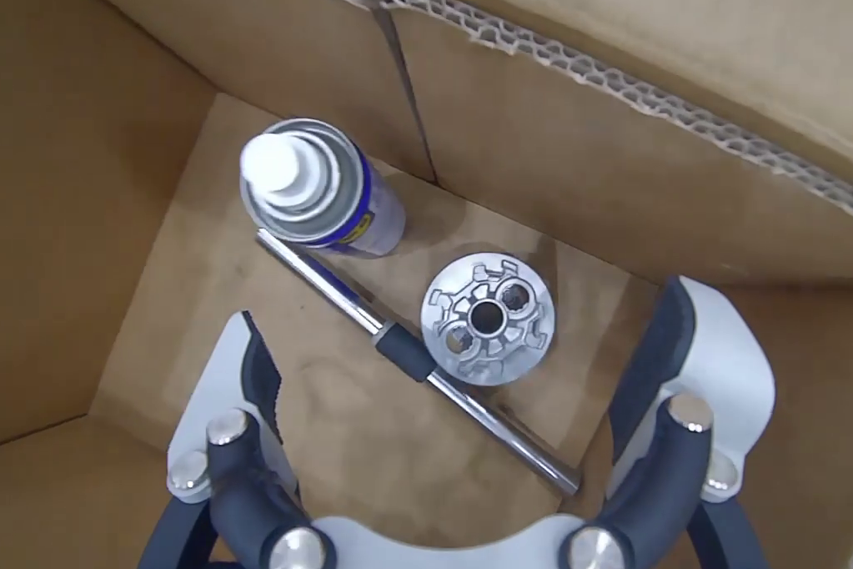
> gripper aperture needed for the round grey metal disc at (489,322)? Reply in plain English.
A gripper closing on the round grey metal disc at (489,322) needs an opening of about 70 millimeters.
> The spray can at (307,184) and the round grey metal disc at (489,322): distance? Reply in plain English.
Taking depth into account, the spray can at (307,184) and the round grey metal disc at (489,322) are 116 millimeters apart.
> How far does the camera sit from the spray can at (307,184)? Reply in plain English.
The camera is separated from the spray can at (307,184) by 130 millimeters.
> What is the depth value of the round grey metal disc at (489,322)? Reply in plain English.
The distance from the camera to the round grey metal disc at (489,322) is 210 millimeters.
